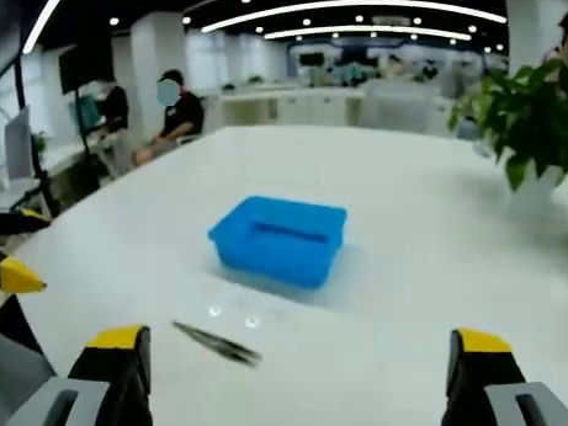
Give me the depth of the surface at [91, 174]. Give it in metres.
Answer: I'd say 1.713 m.
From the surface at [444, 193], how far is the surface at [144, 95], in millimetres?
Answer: Straight line: 4041 mm.
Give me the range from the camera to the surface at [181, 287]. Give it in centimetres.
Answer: Its depth is about 33.5 cm.
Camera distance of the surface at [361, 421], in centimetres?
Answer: Close to 16.7 cm.
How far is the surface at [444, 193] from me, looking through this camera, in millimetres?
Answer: Looks like 490 mm.
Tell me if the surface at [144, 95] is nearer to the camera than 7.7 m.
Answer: yes
